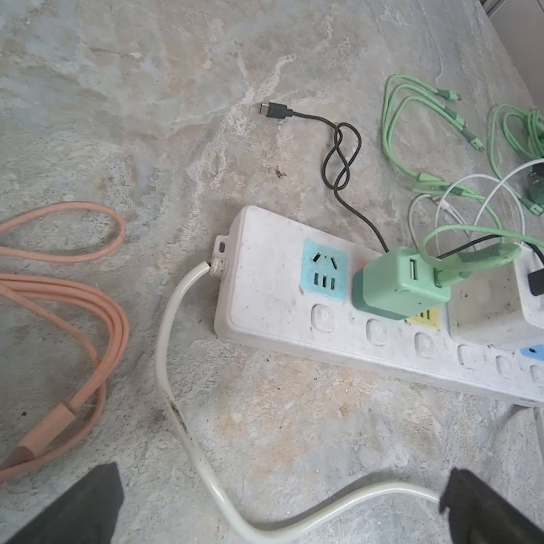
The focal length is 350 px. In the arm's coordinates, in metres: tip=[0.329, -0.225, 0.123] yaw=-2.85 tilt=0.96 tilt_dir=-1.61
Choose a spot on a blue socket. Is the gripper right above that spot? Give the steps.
Blue socket: pixel (323, 273)
Where the gripper would land: (200, 467)
Gap right in the picture ≈ 0.069 m
Gap up in the picture ≈ 0.106 m
Picture right, in the arm's axes = (cos(yaw), sin(yaw)) = (cos(-2.85), sin(-2.85)) = (-0.958, -0.287)
Picture up, in the arm's axes = (-sin(yaw), cos(yaw)) = (0.287, -0.958)
Move = gap right × picture right + gap up × picture up = 0.069 × (-0.958, -0.287) + 0.106 × (0.287, -0.958) = (-0.036, -0.121) m
Goal = tip + move = (0.329, -0.225) + (-0.036, -0.121) = (0.293, -0.346) m
Distance to move = √((-0.036)² + (-0.121)²) = 0.126 m
Lined up (within 0.02 m)? 0.126 ≥ 0.02, so no
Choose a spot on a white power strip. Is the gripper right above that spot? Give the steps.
White power strip: pixel (276, 295)
Where the gripper would land: (200, 467)
Gap right in the picture ≈ 0.036 m
Gap up in the picture ≈ 0.085 m
Picture right, in the arm's axes = (cos(yaw), sin(yaw)) = (cos(-2.85), sin(-2.85)) = (-0.958, -0.287)
Picture up, in the arm's axes = (-sin(yaw), cos(yaw)) = (0.287, -0.958)
Move = gap right × picture right + gap up × picture up = 0.036 × (-0.958, -0.287) + 0.085 × (0.287, -0.958) = (-0.010, -0.092) m
Goal = tip + move = (0.329, -0.225) + (-0.010, -0.092) = (0.319, -0.317) m
Distance to move = √((-0.010)² + (-0.092)²) = 0.093 m
Lined up (within 0.02 m)? 0.093 ≥ 0.02, so no
